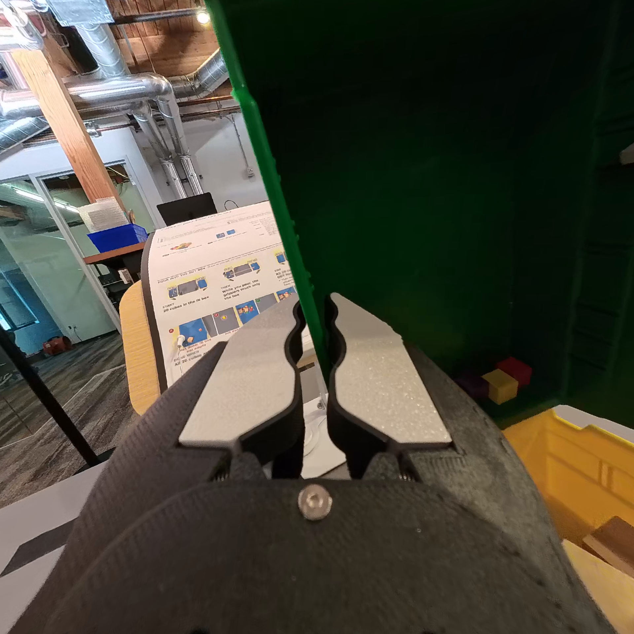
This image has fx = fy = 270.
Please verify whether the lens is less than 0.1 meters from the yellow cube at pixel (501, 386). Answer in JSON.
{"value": false}
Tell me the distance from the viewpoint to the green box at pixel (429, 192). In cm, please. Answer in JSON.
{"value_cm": 18.6}
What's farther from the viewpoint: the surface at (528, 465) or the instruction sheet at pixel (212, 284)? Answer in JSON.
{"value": "instruction sheet at pixel (212, 284)"}
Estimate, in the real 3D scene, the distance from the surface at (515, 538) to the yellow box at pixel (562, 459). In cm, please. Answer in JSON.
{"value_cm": 30.3}
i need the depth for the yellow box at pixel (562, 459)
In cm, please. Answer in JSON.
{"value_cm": 25.4}
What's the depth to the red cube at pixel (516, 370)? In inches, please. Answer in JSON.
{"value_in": 8.8}
